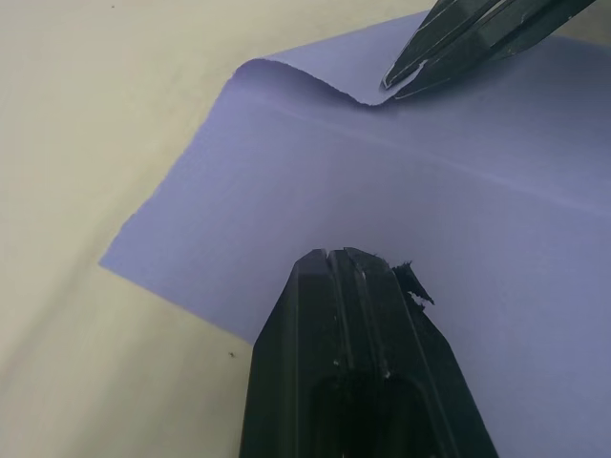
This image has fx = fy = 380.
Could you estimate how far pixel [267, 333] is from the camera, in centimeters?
Roughly 6.7cm from the viewpoint.
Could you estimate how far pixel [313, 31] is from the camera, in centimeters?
Roughly 15.2cm from the viewpoint.
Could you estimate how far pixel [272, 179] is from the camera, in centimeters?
Roughly 11.2cm from the viewpoint.
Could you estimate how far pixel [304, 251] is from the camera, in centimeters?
Roughly 9.9cm from the viewpoint.
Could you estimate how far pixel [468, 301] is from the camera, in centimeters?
Roughly 9.2cm from the viewpoint.
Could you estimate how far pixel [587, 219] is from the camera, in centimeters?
Roughly 10.1cm from the viewpoint.
